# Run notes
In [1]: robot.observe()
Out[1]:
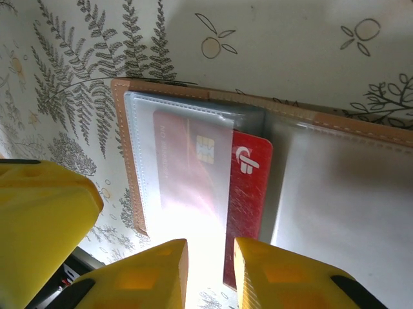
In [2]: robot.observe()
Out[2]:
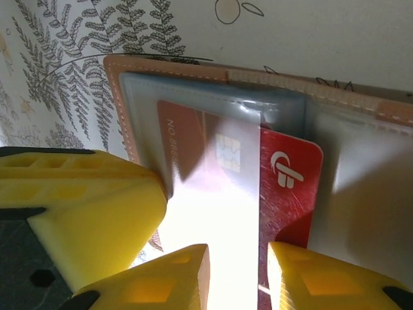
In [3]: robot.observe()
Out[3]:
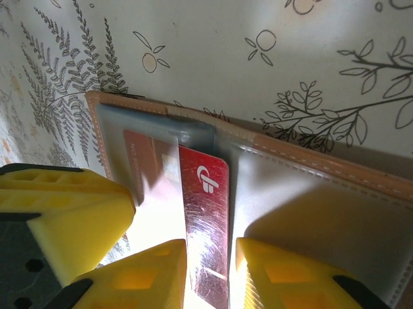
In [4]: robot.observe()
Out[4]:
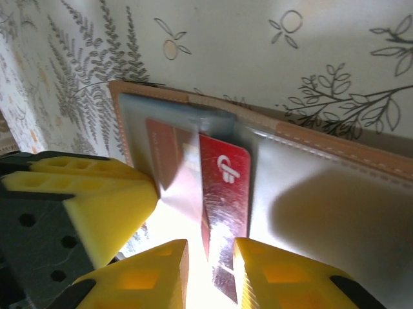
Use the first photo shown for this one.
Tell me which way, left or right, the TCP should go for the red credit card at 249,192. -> right
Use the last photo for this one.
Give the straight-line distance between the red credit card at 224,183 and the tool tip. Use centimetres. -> 2.5 centimeters
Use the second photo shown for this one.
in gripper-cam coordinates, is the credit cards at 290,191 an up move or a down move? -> up
